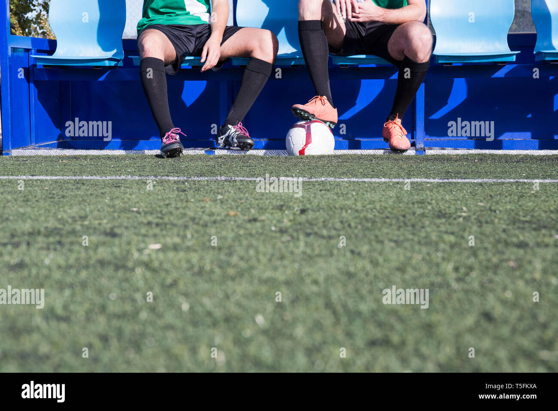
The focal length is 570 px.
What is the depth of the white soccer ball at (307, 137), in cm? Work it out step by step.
Endpoints: (285, 139), (334, 139)
Actual span ≈ 33.4 cm
Span in the image = 334 - 285 = 49 px
Depth = focal length * actual span / span in the image = 570 * 33.4 / 49 = 388.5 cm
